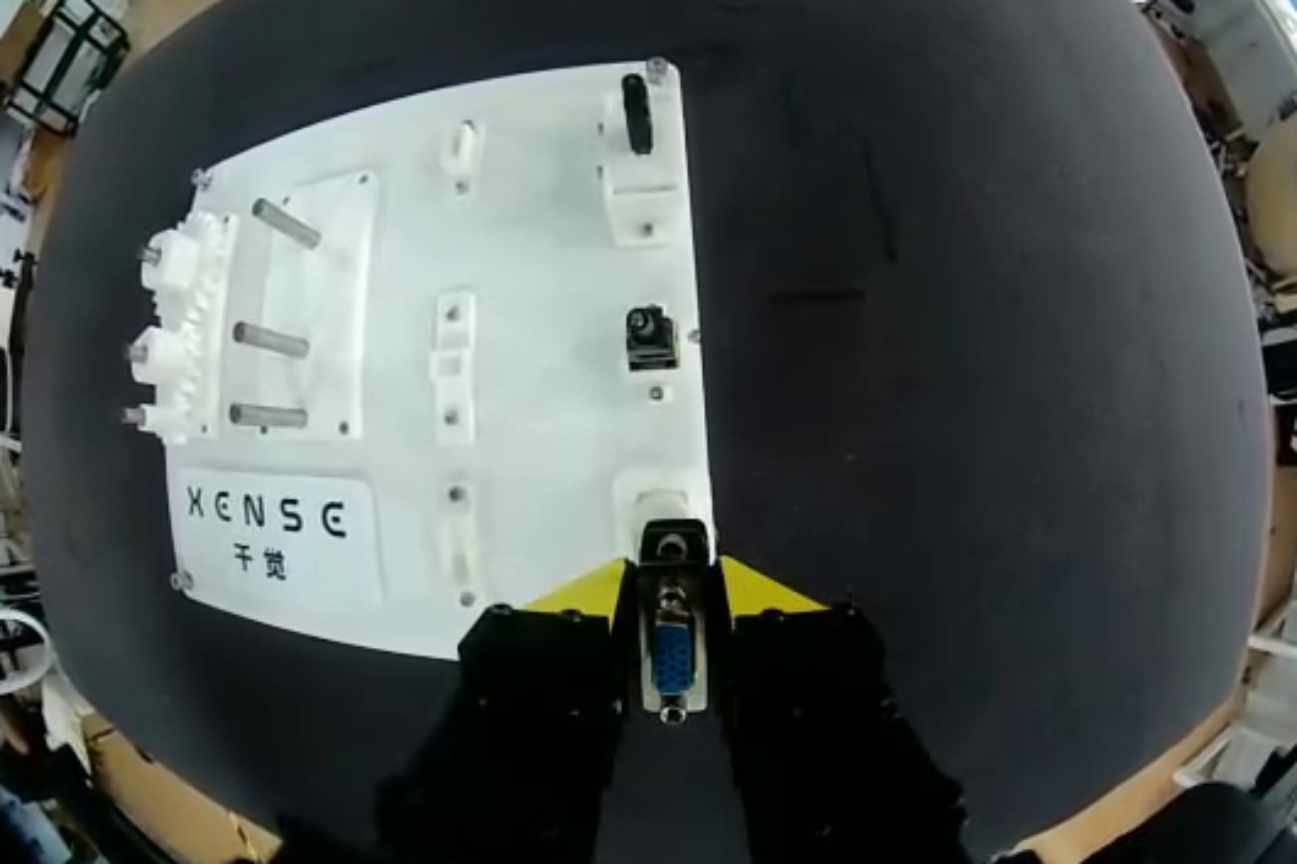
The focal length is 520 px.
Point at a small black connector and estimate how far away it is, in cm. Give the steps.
Location: (647, 336)
Edge pixels: (648, 307), (653, 368)
Apparent size = sqrt((653 - 648)^2 + (368 - 307)^2) = 61 px
Real size: about 2.0 cm
Depth = focal length * real size / apparent size = 520 * 2.0 / 61 = 17.0 cm
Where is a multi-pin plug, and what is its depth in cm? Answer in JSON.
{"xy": [669, 659], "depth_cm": 9.6}
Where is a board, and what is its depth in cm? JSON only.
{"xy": [556, 223], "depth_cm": 19.2}
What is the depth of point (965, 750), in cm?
18.2
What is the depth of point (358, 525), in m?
0.17
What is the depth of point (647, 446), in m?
0.18
